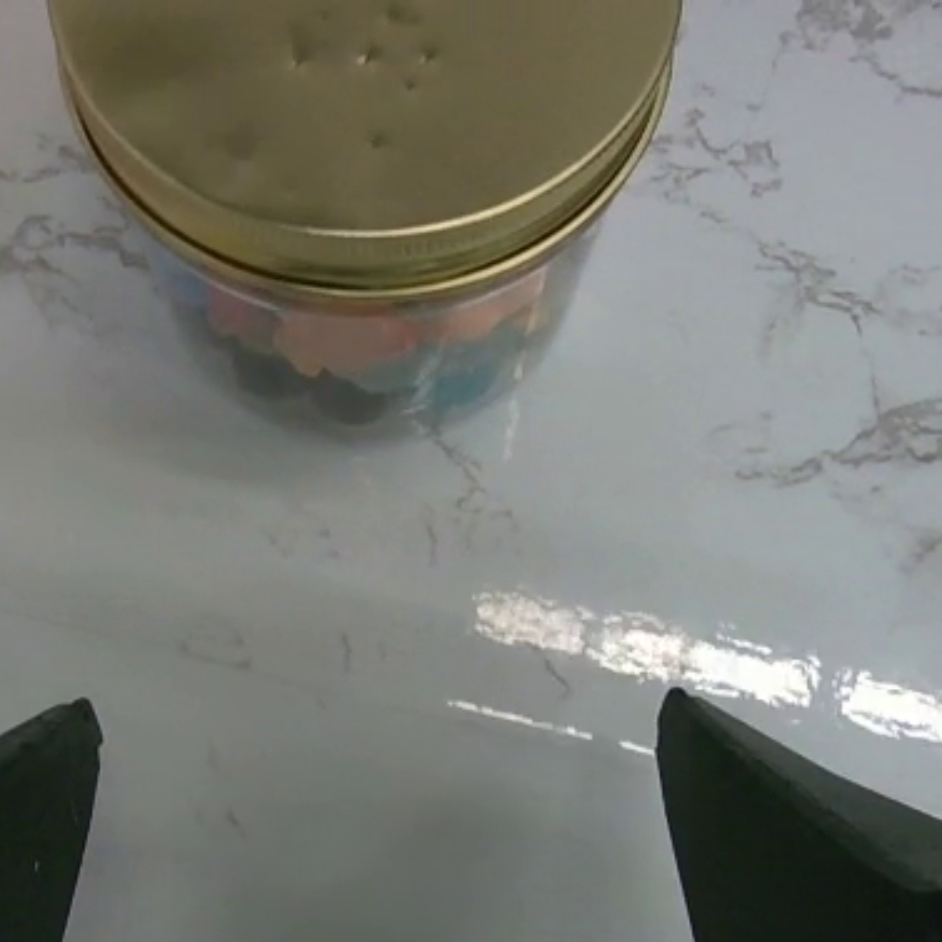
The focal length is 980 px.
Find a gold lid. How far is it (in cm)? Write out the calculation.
Location: (331, 143)
Edge pixels: (96, 144), (640, 144)
Size in pixels = 640 - 96 = 544 px
True size ≈ 7.0 cm
Depth = focal length · true size / size in pixels = 980 · 7.0 / 544 = 12.6 cm
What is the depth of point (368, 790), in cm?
17.0
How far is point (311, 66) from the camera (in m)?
0.121
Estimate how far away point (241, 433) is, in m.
0.184
